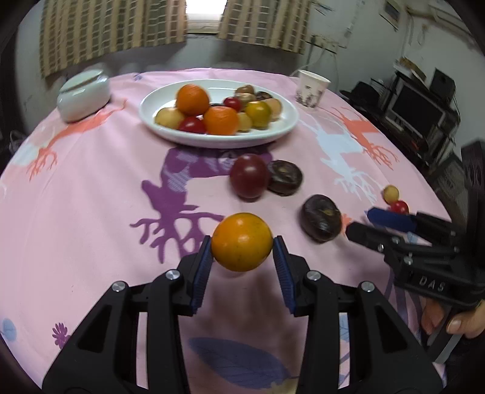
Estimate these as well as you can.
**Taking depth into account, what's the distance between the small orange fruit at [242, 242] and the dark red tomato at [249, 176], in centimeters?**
From the small orange fruit at [242, 242] to the dark red tomato at [249, 176] it is 7.5 centimeters.

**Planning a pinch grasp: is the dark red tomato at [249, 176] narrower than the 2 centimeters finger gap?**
No.

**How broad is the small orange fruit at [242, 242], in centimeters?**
The small orange fruit at [242, 242] measures 3.5 centimeters across.

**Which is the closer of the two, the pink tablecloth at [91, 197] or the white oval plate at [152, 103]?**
In the depth comparison of the pink tablecloth at [91, 197] and the white oval plate at [152, 103], the closer one is the pink tablecloth.

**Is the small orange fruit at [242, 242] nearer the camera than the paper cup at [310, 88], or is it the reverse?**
Between the small orange fruit at [242, 242] and the paper cup at [310, 88], the one that comes first in depth is the small orange fruit.

